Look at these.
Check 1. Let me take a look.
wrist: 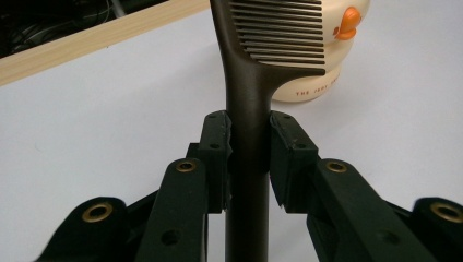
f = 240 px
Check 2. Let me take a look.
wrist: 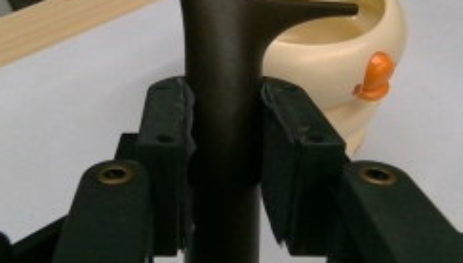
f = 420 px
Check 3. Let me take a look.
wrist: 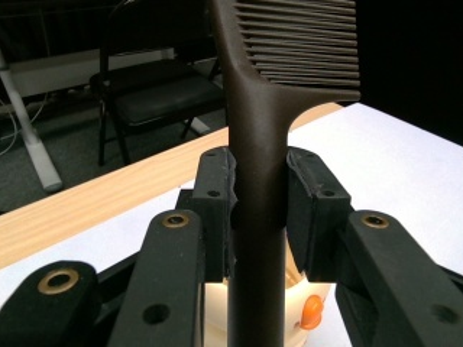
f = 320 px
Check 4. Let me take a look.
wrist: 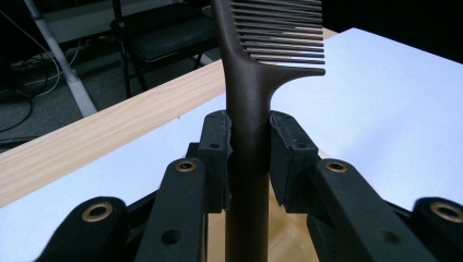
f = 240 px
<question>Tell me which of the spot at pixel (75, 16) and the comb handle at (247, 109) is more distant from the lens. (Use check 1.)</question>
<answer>the spot at pixel (75, 16)</answer>
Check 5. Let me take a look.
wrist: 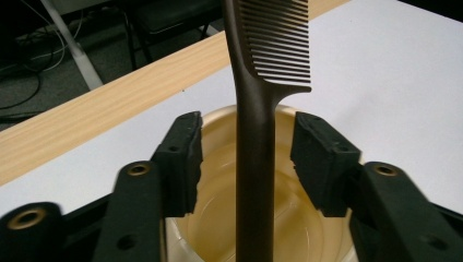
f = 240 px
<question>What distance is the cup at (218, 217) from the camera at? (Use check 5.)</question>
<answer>7.1 inches</answer>
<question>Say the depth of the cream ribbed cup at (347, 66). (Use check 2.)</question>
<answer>6.9 inches</answer>
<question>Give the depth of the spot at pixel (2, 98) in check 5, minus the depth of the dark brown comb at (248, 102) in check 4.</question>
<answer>43.1 inches</answer>
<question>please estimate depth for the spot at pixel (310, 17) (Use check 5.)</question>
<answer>15.1 inches</answer>
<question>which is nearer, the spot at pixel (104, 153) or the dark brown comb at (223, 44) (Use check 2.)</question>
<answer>the dark brown comb at (223, 44)</answer>
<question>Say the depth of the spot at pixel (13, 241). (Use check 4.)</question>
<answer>7.2 inches</answer>
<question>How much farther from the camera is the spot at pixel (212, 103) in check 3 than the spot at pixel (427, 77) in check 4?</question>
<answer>29.2 inches</answer>
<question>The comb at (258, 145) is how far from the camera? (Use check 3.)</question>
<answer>3.9 inches</answer>
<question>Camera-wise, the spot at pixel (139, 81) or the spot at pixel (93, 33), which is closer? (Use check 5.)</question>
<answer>the spot at pixel (139, 81)</answer>
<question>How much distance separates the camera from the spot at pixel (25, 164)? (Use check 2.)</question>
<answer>9.7 inches</answer>
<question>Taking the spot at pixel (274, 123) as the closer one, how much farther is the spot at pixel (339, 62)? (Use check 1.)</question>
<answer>4.2 inches</answer>
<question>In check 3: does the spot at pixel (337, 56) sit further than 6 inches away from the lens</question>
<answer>no</answer>
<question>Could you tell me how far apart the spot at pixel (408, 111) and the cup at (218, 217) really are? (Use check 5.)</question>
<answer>9.0 inches</answer>
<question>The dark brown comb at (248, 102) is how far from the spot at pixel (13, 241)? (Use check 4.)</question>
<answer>8.5 inches</answer>
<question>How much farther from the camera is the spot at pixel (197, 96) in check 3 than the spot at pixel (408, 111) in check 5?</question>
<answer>32.5 inches</answer>
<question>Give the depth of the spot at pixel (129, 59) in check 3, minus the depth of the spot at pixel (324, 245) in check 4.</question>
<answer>51.3 inches</answer>
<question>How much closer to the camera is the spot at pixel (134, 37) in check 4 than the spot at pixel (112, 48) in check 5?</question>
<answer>20.6 inches</answer>
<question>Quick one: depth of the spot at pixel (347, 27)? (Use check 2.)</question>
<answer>9.2 inches</answer>
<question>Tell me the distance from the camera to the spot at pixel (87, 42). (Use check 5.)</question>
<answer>57.6 inches</answer>
